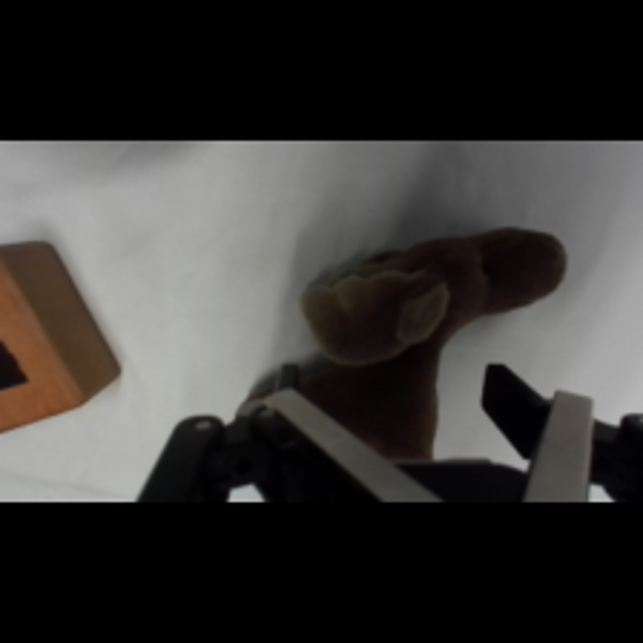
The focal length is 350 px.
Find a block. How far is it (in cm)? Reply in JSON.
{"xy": [44, 337], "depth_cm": 17.0}
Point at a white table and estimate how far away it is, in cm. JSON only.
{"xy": [188, 231], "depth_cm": 18.4}
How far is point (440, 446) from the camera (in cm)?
21.6
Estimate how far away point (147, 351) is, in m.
0.203
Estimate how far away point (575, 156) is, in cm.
17.0
